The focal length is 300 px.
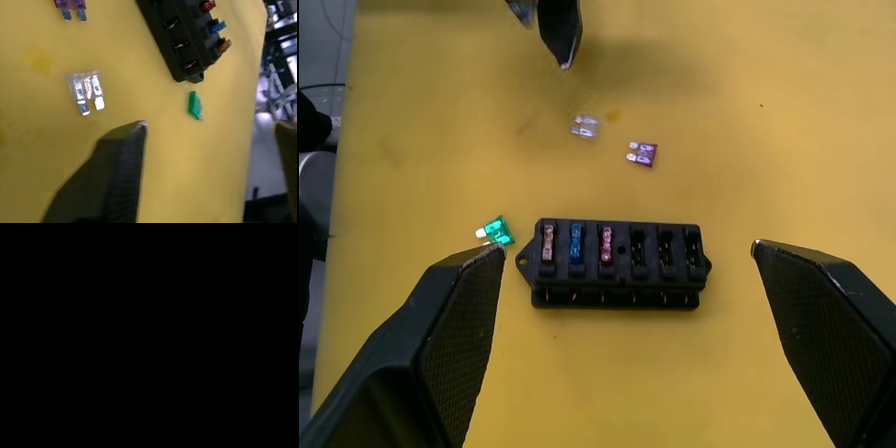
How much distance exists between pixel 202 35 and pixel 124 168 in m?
0.136

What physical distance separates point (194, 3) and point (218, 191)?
4.96 inches

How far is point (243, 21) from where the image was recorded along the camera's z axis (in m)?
0.370

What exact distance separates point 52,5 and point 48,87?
0.038 meters

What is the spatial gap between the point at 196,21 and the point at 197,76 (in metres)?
0.039

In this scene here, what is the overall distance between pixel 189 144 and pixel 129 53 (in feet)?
0.223

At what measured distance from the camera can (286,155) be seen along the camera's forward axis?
0.085m

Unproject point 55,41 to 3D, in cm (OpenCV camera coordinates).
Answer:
(-3.8, -2.9, 12.6)

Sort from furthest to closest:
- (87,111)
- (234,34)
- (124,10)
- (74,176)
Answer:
(234,34)
(124,10)
(87,111)
(74,176)

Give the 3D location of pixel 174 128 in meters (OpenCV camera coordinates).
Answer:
(0.016, 0.010, 0.178)

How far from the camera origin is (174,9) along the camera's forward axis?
0.596 feet

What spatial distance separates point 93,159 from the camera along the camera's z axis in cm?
7.1

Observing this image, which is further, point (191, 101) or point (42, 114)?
point (191, 101)

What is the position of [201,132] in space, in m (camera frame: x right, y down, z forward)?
(0.037, 0.014, 0.203)

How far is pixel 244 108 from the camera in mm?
288

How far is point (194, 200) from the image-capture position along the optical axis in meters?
0.171

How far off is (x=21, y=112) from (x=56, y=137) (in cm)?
1.5

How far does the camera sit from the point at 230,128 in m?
0.247

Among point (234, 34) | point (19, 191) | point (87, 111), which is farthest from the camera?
point (234, 34)

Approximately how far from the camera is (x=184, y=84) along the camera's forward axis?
20.4 cm

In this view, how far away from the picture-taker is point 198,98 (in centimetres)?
21.0

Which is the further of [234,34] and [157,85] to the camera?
[234,34]

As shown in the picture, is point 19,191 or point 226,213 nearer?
point 19,191
